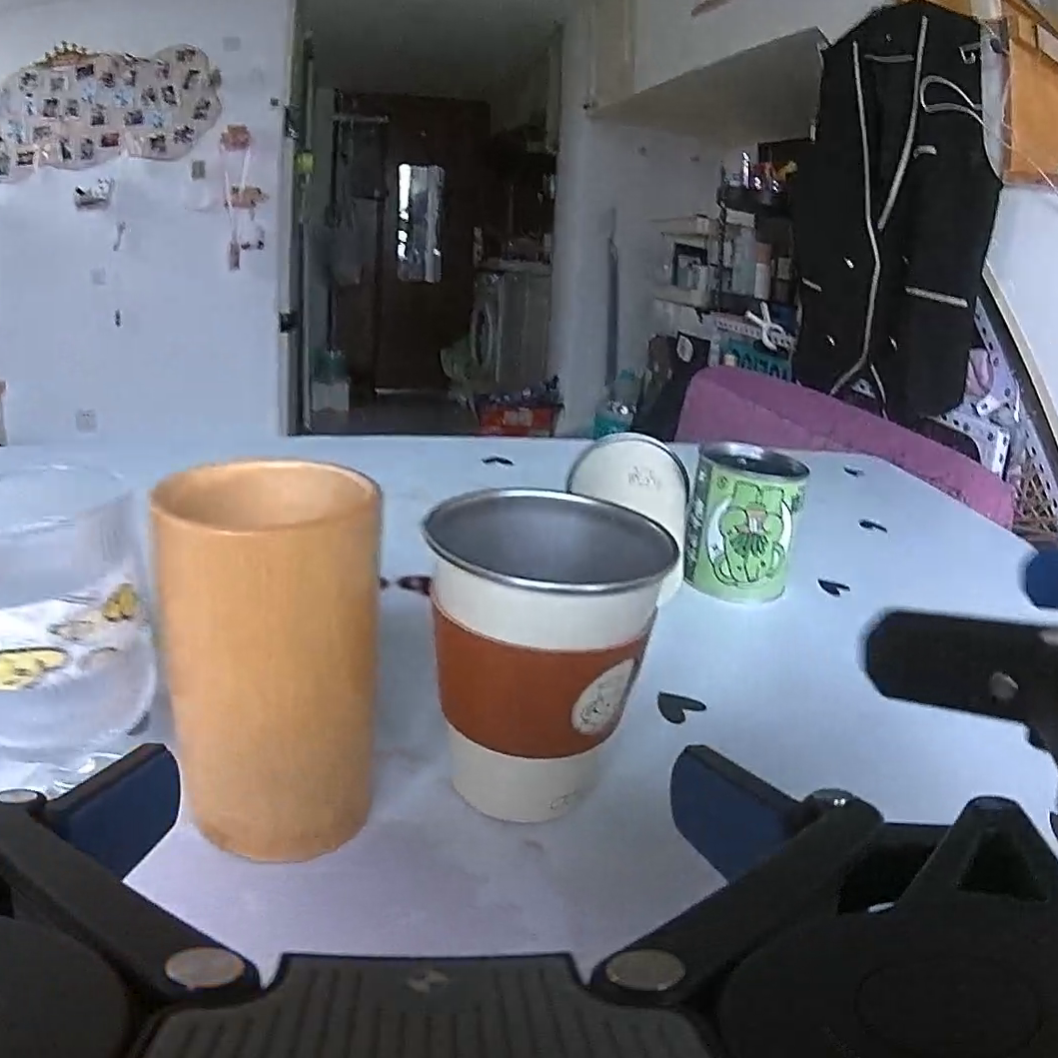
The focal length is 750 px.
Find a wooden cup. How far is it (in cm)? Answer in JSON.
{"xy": [268, 553], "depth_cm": 18.3}
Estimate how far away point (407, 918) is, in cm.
21.0
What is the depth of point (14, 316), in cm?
222.1
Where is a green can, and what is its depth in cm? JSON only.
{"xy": [745, 504], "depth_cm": 39.7}
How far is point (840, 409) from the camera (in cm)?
94.2
